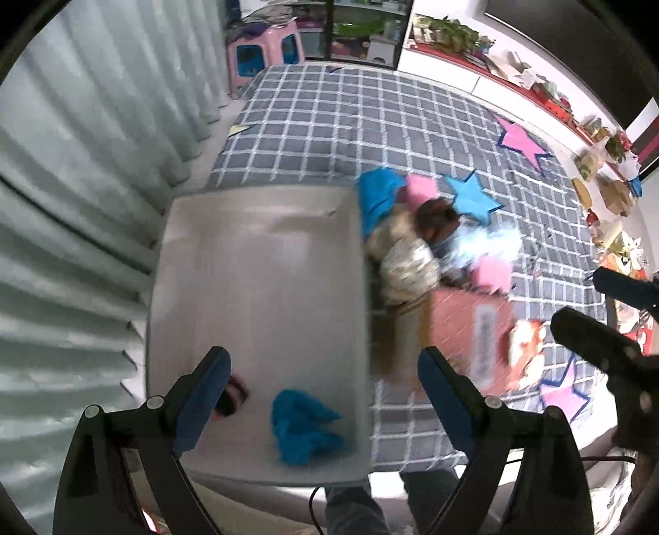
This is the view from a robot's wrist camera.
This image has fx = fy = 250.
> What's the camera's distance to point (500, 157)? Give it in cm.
38.8
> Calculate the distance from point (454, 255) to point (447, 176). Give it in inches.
6.5
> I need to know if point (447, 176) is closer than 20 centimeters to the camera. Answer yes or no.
no
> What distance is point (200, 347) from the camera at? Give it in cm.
27.8
